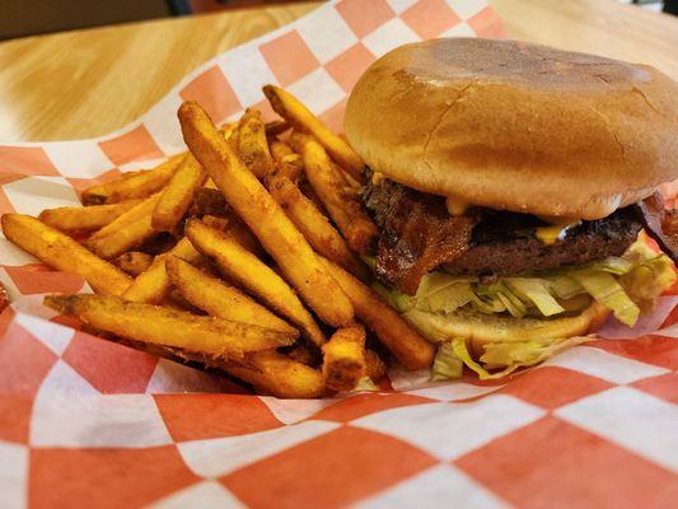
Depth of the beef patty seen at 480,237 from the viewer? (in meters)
0.343 m.
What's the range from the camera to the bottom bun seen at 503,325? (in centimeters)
35.7 cm.
